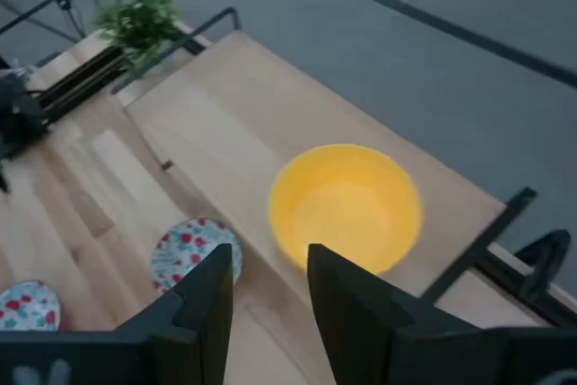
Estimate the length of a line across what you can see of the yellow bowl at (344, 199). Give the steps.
Physical size ≈ 12.0 cm
Edge pixels: (268, 203), (421, 212)
Size in pixels = √((421 - 268)² + (212 - 203)²) = 153 px
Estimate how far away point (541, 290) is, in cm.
39.0
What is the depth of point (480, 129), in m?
1.456
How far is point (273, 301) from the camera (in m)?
0.459
